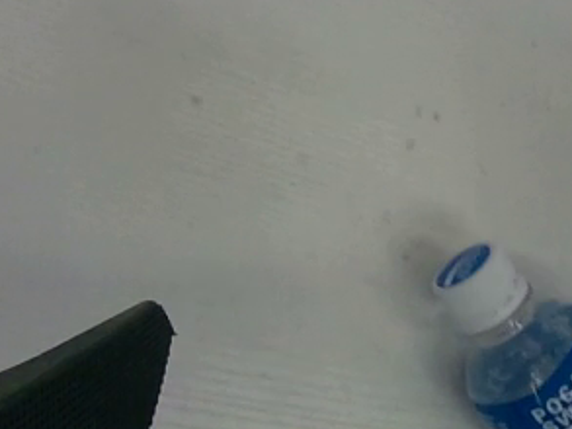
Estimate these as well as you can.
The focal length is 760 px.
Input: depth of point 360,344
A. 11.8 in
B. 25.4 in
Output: A
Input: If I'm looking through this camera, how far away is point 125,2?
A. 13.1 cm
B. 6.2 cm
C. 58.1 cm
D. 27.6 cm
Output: D
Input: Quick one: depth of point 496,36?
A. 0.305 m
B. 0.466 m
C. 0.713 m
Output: A
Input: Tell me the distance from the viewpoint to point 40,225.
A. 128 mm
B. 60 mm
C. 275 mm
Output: C
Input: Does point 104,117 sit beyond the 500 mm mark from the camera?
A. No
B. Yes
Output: A
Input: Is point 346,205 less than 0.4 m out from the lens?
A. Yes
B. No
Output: A
